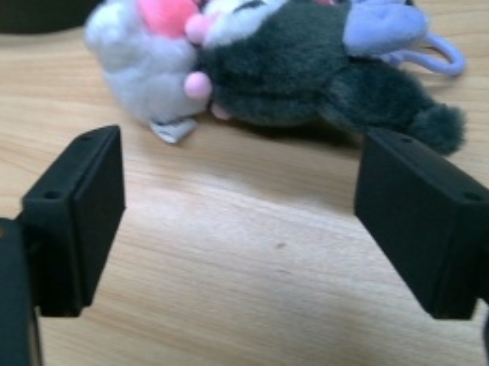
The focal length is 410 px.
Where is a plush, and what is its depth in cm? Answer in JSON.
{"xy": [296, 44], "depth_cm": 13.1}
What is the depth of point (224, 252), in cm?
13.8
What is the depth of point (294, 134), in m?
0.16
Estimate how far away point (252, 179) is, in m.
0.15
